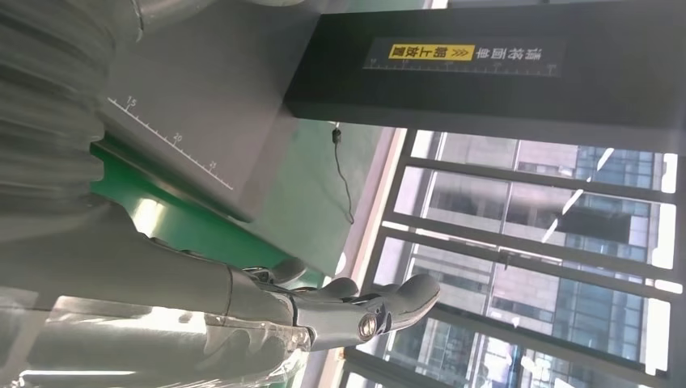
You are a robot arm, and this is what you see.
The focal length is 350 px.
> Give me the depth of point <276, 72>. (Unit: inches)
15.5
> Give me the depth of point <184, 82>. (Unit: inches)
11.5
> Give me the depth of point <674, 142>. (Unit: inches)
10.7
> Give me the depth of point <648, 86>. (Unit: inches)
11.0
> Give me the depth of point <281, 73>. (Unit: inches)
15.8
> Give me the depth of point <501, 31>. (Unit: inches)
13.6
